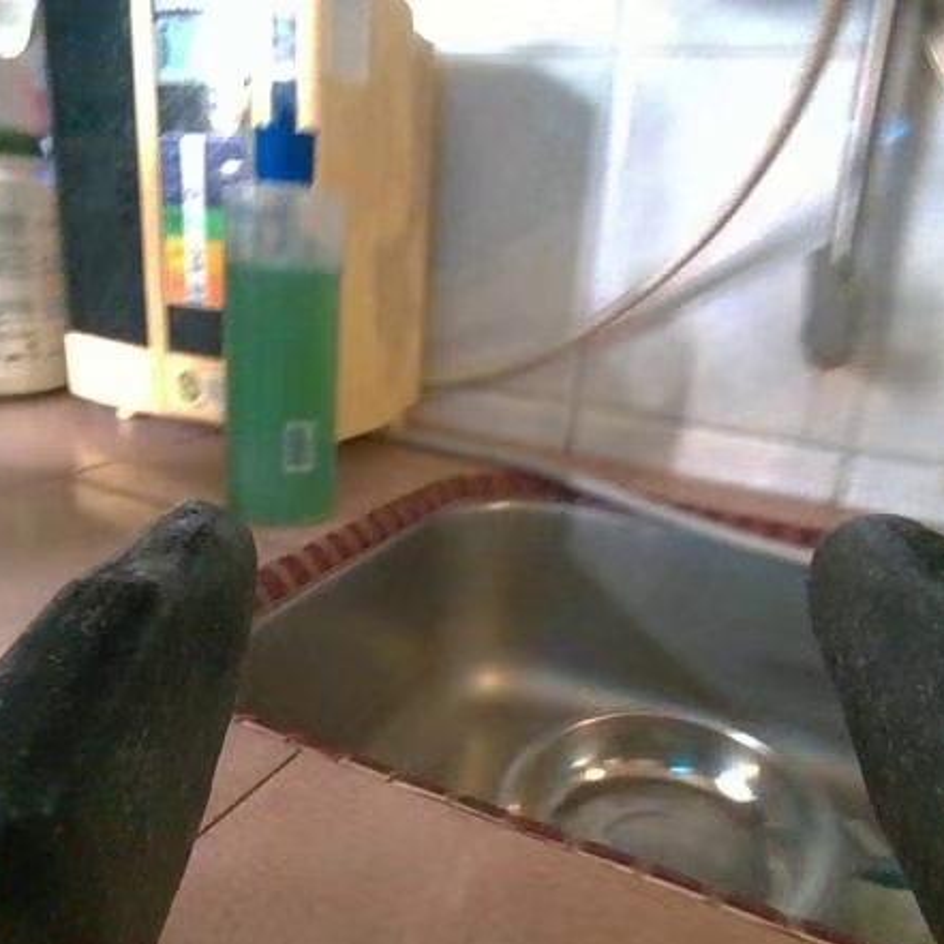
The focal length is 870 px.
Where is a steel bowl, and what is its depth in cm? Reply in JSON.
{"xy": [683, 793], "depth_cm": 43.4}
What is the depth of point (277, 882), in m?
0.225
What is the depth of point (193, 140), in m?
0.509
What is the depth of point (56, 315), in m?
0.674
